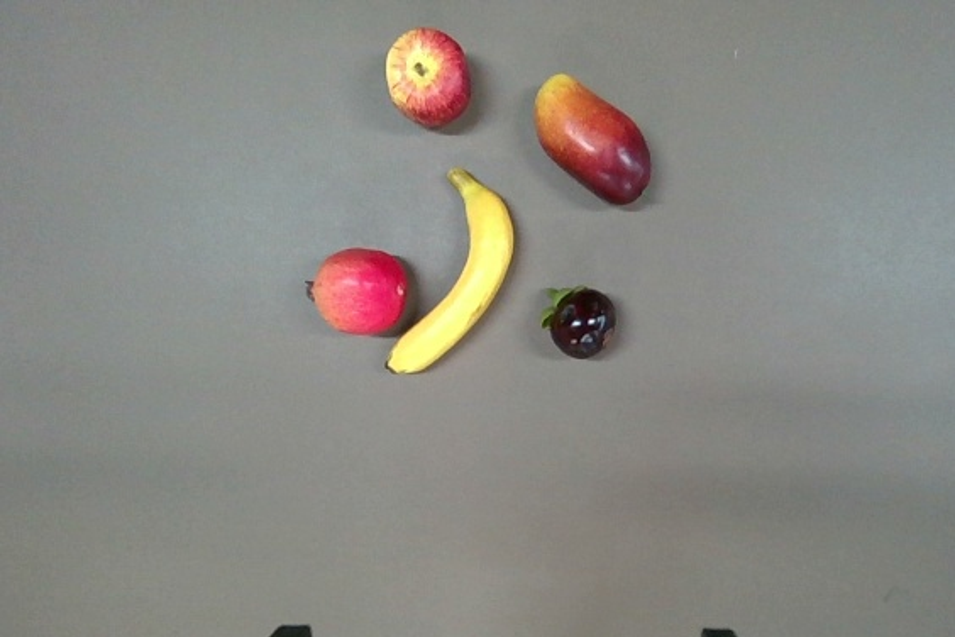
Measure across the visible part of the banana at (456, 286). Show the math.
Real span ≈ 16.4 cm
Edge pixels: (431, 365), (489, 190)
Apparent span = √((489 − 431)² + (365 − 190)²) = 184 px
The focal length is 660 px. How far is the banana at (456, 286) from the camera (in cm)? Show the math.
Distance = focal length × real span / apparent span = 660 × 16.4 / 184 = 58.8 cm
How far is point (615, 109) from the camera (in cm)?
54.3
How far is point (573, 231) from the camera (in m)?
0.599
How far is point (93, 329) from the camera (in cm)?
62.9
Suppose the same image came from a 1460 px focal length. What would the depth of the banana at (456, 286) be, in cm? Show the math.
Distance = focal length × real span / apparent span = 1460 × 16.4 / 184 = 130.1 cm
